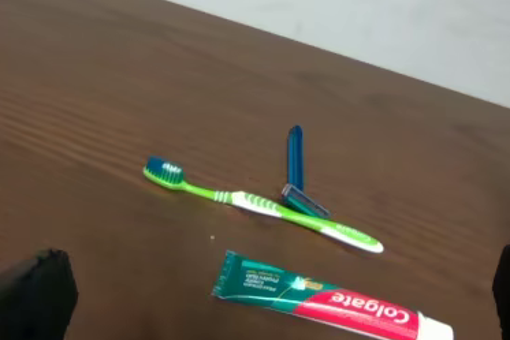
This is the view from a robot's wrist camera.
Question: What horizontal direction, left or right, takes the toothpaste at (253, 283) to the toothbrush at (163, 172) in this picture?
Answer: left

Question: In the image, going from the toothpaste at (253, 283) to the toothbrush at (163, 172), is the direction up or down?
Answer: up

